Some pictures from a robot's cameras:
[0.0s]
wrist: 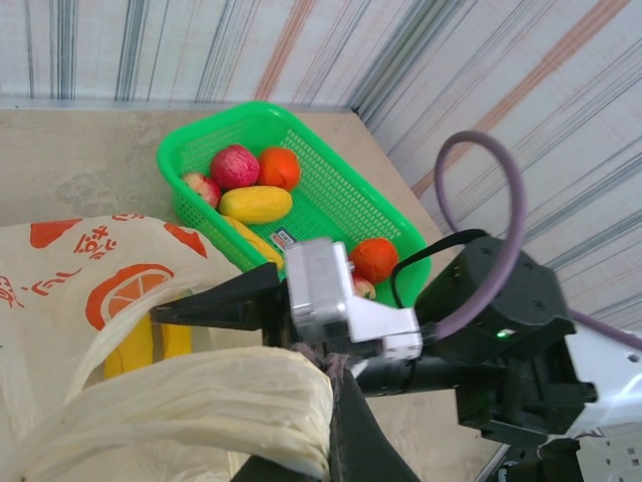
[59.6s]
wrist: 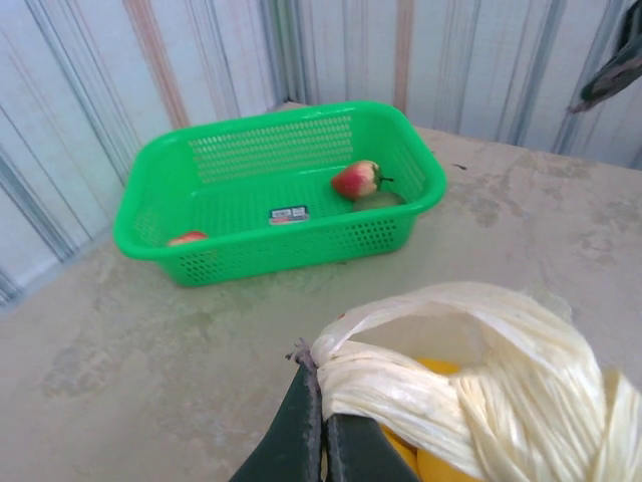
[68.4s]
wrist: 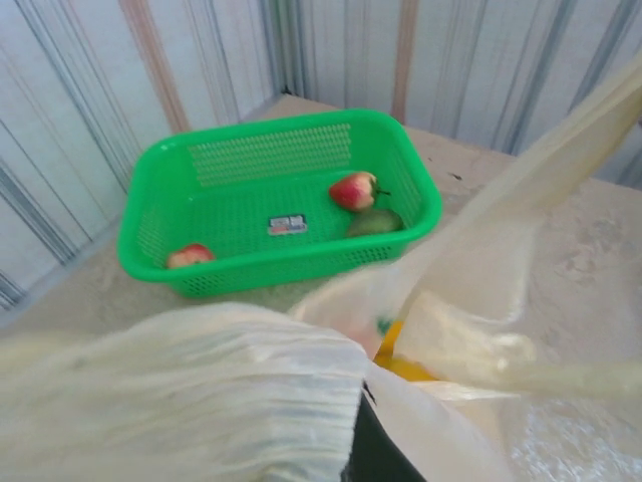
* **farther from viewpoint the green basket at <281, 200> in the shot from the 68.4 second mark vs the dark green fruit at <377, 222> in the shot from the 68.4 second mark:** the green basket
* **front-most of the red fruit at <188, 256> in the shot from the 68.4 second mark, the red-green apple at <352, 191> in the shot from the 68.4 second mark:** the red fruit
